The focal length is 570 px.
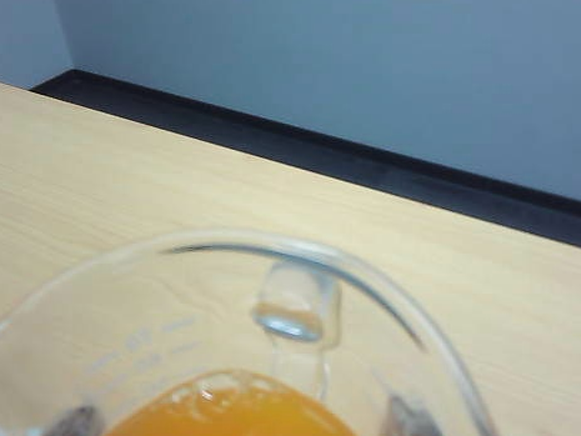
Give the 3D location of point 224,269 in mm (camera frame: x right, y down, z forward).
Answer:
(-57, 44, 491)

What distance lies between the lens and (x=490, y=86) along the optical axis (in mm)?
1564

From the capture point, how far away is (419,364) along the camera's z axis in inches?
16.56

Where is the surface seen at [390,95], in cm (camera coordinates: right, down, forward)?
(30.6, -37.4, 171.6)

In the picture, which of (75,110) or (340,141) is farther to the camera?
(340,141)

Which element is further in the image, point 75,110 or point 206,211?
point 75,110

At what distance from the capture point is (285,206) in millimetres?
560

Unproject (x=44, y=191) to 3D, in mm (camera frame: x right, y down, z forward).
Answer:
(-255, -27, 594)

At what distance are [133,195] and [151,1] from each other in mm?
1532

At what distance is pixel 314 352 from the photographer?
429mm

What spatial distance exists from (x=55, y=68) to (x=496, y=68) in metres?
1.704

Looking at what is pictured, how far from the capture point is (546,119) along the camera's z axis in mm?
1564

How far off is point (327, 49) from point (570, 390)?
1.460 metres

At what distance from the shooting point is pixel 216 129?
2.127 metres

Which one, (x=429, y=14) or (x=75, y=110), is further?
(x=429, y=14)

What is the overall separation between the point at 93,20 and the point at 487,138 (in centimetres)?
147.9

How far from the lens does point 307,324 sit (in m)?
0.446

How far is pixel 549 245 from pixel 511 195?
52.92 inches

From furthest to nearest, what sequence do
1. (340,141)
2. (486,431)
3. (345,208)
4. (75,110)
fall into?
(340,141) > (75,110) > (345,208) > (486,431)

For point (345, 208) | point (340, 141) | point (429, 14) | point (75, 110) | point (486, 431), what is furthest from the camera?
point (340, 141)

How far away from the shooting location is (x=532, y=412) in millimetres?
379

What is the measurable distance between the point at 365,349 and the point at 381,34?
1334mm

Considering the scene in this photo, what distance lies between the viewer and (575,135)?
5.118ft
